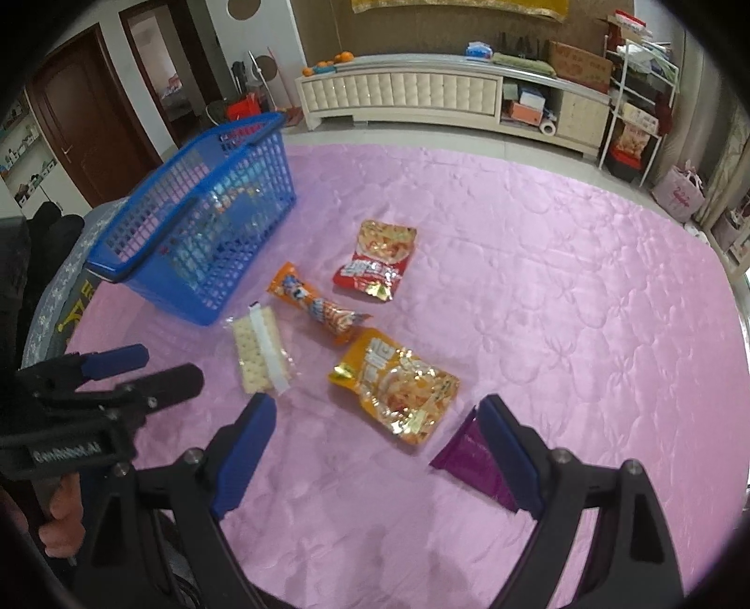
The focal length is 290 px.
Based on the photo, is the yellow packet located at <407, 394> too wide to grip with fingers that open to 30mm?
=> yes
What horizontal direction, left or right, takes the purple packet located at <464, 457> to the basket located at <191, 229> in this picture?
=> left
To bring the yellow packet located at <407, 394> to the basket located at <191, 229>, is the motion to the right or to the left in the image?
=> left
To get to the yellow packet located at <407, 394>, does the basket located at <191, 229> need to travel up or down in the frame?
=> down
For reaching the purple packet located at <464, 457>, does the basket located at <191, 229> go up or down in the picture?
=> down
